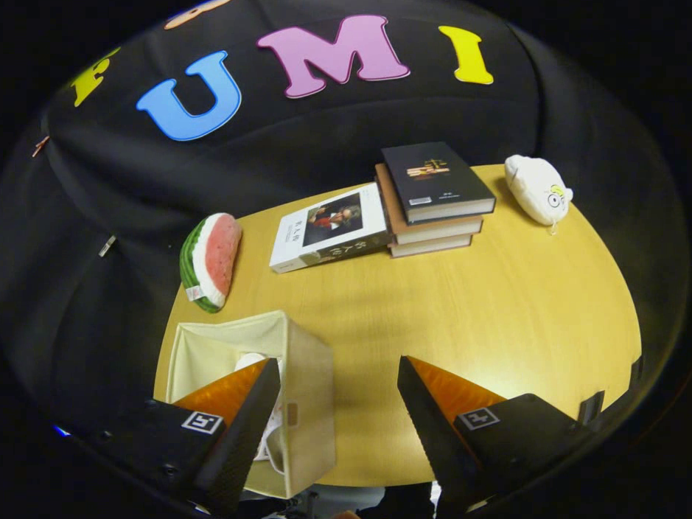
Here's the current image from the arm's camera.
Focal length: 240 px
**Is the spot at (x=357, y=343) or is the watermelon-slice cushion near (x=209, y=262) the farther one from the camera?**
I'd go with the watermelon-slice cushion near (x=209, y=262).

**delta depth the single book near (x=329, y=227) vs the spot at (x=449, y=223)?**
10.8 centimeters more distance.

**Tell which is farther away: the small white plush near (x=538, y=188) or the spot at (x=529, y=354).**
The small white plush near (x=538, y=188) is the more distant one.

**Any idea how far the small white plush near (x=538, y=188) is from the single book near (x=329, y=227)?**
Approximately 46.3 centimeters.

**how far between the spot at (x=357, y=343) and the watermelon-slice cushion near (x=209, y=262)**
Close to 38.6 centimeters.

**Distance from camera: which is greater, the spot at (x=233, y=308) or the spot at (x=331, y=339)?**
Farther: the spot at (x=233, y=308)

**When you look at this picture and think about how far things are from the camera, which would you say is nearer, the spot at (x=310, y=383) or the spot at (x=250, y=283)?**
The spot at (x=310, y=383).

